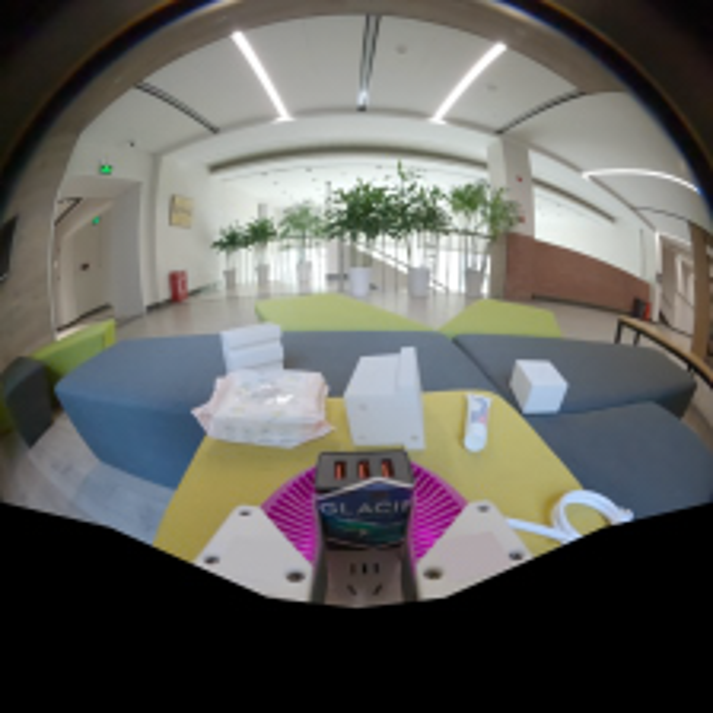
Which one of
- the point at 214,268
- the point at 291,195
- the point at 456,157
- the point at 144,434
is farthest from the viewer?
the point at 291,195

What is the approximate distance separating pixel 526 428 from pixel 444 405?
0.121 m

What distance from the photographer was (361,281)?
12.799 feet

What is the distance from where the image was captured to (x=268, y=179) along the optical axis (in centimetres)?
563.0

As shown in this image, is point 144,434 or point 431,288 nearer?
point 144,434

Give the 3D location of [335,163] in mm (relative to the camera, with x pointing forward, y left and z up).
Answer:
(5128, 475, 4285)

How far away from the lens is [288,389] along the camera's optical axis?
329 mm

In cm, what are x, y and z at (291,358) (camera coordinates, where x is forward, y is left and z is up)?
(64.3, 15.5, -0.5)

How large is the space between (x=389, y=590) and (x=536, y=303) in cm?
487.3

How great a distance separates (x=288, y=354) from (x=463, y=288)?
4613 millimetres

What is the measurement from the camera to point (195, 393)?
49.7cm

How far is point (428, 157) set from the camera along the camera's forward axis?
185.07 inches

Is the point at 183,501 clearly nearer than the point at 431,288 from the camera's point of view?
Yes

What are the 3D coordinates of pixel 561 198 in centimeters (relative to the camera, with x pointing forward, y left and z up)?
(455.5, -510.2, 390.9)

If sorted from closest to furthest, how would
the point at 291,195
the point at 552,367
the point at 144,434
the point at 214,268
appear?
the point at 552,367 < the point at 144,434 < the point at 214,268 < the point at 291,195

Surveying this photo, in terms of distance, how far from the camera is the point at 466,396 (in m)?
0.377

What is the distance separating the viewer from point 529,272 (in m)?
3.873

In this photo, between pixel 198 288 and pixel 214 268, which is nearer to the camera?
pixel 198 288

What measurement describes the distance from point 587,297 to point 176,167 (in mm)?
8746

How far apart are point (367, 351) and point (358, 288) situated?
3387 mm

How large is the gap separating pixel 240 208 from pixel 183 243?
246.4 cm

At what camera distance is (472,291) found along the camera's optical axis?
4252 millimetres

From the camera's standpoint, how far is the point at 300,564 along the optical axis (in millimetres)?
66
